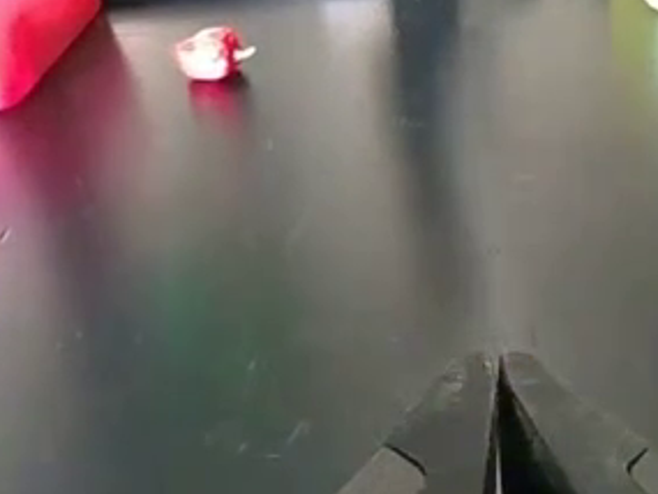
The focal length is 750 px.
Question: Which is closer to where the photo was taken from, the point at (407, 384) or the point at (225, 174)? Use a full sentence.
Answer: Weighing the point at (407, 384) against the point at (225, 174) for camera distance, the nearer is the point at (407, 384).

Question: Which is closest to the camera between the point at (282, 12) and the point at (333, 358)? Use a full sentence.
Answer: Of the point at (282, 12) and the point at (333, 358), the lower depth value goes to the point at (333, 358).

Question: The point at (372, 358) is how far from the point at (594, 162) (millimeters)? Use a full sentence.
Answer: distance from the point at (594, 162) to the point at (372, 358) is roughly 143 millimeters

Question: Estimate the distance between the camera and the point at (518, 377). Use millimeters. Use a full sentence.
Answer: From where the picture was taken, the point at (518, 377) is about 91 millimeters away.

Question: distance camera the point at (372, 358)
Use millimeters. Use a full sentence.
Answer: The point at (372, 358) lies at roughly 249 millimeters from the camera.

